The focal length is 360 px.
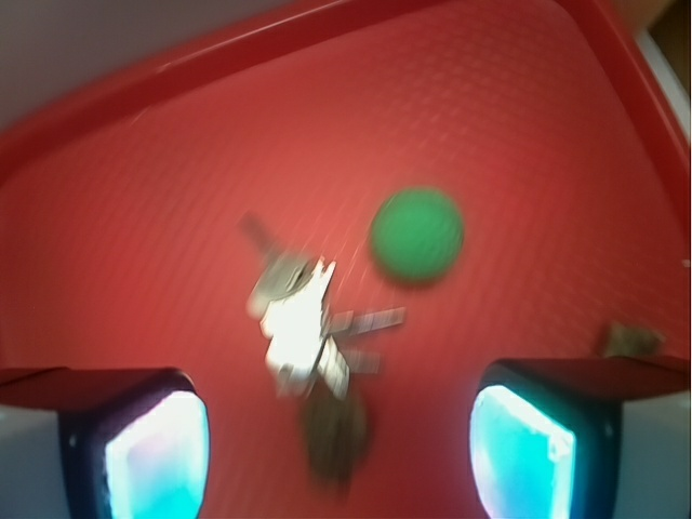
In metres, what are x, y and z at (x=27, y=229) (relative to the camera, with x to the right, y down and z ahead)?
(-0.186, -0.022, 0.206)

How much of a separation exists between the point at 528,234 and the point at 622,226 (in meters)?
0.056

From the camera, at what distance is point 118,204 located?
0.673ft

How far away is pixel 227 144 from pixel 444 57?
0.139 metres

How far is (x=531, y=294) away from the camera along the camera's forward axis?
0.186 metres

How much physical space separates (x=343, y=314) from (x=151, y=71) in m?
0.182

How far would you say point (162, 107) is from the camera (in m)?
0.212

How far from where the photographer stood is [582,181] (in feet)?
0.631

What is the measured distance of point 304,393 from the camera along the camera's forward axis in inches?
7.30

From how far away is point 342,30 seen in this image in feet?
0.690

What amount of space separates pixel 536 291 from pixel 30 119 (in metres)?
0.321

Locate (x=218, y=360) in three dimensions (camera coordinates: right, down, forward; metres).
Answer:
(-0.059, 0.051, 0.190)

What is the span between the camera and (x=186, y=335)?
0.193 m

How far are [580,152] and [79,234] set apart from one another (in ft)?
0.970

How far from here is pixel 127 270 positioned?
19.9cm

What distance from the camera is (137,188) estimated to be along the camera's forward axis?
20.6 centimetres

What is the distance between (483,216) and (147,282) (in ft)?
0.624

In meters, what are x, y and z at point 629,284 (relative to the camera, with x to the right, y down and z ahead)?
(0.165, 0.011, 0.183)
